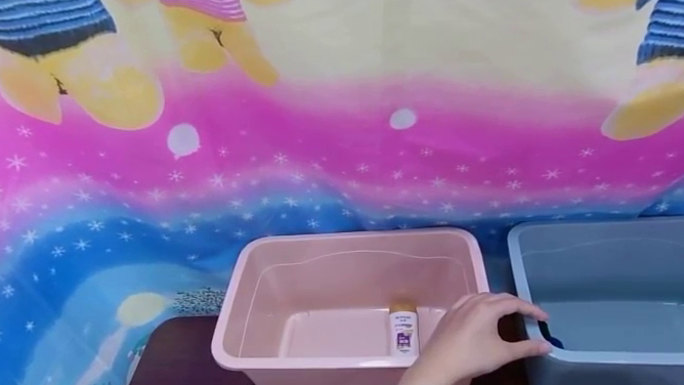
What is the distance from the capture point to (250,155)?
1.968ft

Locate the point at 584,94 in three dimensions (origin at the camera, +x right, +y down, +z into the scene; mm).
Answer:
(215, -95, 438)

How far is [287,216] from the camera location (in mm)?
660

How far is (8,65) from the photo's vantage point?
1.497ft

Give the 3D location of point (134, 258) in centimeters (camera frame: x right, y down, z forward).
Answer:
(-29.7, 10.6, 68.2)

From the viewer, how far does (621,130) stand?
45.9 centimetres

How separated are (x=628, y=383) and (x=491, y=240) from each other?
0.251 m

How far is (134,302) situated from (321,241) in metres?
0.323

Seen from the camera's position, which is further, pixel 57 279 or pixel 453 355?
pixel 57 279

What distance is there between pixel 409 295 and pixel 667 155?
0.396 m

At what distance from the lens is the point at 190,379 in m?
0.703

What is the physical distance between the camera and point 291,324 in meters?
0.736

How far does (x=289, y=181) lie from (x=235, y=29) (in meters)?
0.232

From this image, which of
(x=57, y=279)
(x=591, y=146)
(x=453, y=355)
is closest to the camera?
(x=453, y=355)

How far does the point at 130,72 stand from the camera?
472mm

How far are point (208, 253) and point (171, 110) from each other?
23.5 centimetres

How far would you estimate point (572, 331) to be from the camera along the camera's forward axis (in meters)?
0.720

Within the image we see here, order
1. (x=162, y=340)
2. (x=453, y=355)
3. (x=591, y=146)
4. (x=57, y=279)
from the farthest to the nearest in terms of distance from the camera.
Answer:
(x=162, y=340), (x=57, y=279), (x=591, y=146), (x=453, y=355)

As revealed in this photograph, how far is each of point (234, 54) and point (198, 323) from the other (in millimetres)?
503

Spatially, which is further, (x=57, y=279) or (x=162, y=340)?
(x=162, y=340)

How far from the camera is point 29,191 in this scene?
22.31 inches

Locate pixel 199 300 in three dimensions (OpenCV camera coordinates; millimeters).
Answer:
(-228, 193, 755)
